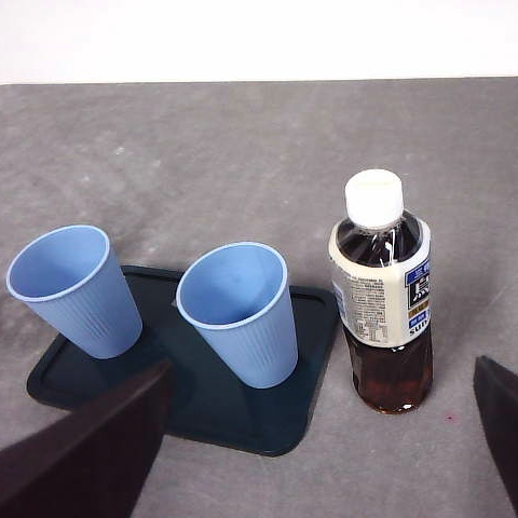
Q: Would you say the dark tray @ (218, 410) or the bottle is closer to the gripper's fingertips?
A: The bottle.
Q: Which 3D move takes the label @ (383, 302) to the bottle @ (381, 243), stated as camera left/right, up/down and forward/back distances?
A: Left 3 mm, up 34 mm, back 17 mm.
